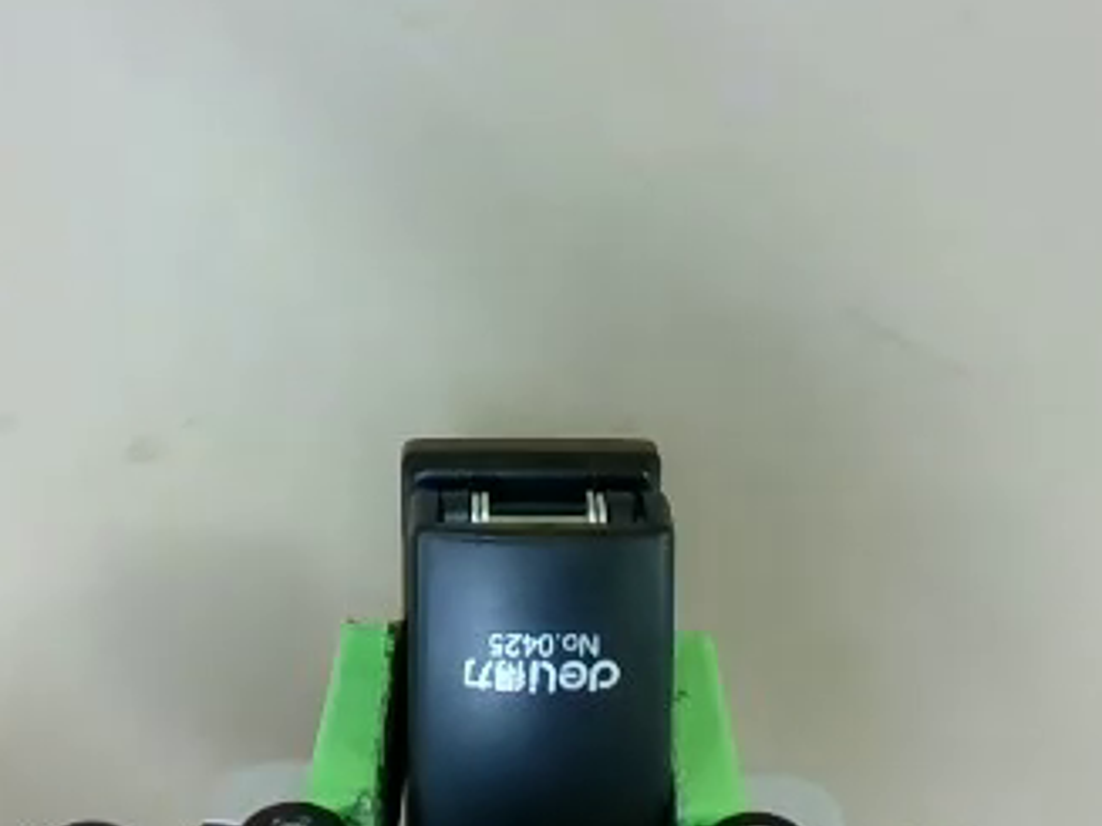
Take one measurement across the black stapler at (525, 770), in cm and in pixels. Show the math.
Physical span ≈ 2.7 cm
Endpoints: (402, 770), (672, 770)
Span in pixels = 672 - 402 = 270 px
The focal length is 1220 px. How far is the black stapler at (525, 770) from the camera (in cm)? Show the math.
Distance = focal length · physical span / span in pixels = 1220 · 2.7 / 270 = 12.2 cm
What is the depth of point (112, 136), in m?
0.211
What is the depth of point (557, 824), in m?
0.115
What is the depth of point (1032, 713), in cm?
23.1
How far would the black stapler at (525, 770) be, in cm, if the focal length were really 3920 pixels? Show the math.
Distance = focal length · physical span / span in pixels = 3920 · 2.7 / 270 = 39.2 cm
